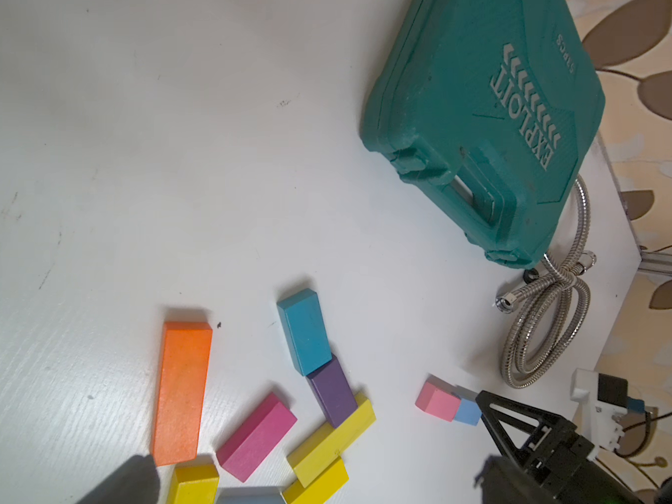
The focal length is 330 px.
[INFO] the pink block at (268, 423) distance along gripper axis (cm): 12
[INFO] tool tip to the purple block at (328, 380) (cm): 19
[INFO] Euclidean distance to the small light blue block at (302, 320) from fingertips (cm): 16
[INFO] sensor-to-orange block at (186, 346) distance (cm): 21
